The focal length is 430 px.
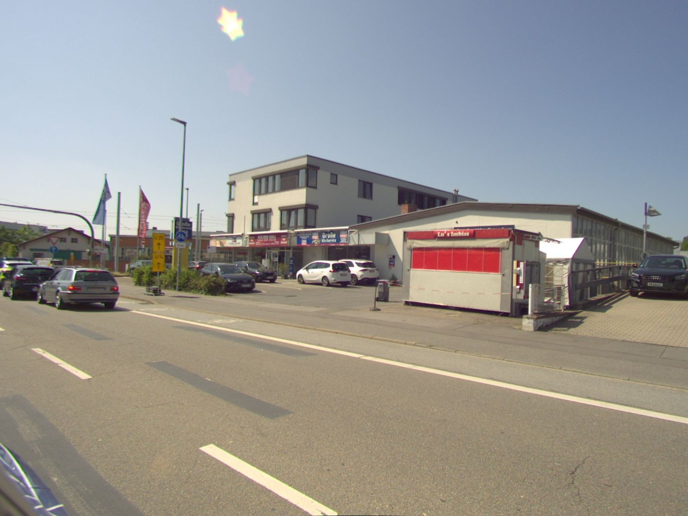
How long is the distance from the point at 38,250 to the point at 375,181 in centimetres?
6316

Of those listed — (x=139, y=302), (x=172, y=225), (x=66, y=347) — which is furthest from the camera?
(x=172, y=225)

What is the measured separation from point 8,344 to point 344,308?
1018 centimetres

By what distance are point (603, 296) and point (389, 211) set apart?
31695 millimetres

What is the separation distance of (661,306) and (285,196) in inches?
1259

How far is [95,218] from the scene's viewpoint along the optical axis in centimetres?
3323

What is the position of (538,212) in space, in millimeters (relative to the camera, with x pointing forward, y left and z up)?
(22967, -10610, 2435)

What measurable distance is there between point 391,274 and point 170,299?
1534cm

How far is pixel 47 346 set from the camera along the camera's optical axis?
8103 mm

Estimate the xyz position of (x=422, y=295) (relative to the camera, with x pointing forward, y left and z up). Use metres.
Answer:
(15.80, -2.94, -1.35)

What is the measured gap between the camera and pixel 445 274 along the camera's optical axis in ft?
49.7

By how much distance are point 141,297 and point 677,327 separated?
21.0m

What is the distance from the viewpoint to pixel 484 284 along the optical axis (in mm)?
14043

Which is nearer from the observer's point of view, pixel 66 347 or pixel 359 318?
pixel 66 347

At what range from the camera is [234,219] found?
47086mm

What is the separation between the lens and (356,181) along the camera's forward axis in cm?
4248

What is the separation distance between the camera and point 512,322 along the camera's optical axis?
12.6 metres

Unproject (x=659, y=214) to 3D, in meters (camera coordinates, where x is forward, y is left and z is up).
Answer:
(19.24, -14.54, 1.97)

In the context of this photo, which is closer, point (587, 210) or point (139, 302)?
point (139, 302)

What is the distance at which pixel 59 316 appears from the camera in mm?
13182

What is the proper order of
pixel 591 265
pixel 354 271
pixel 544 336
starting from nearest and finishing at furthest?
pixel 544 336 < pixel 591 265 < pixel 354 271

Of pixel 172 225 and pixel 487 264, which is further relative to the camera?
pixel 172 225

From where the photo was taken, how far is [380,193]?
44960mm
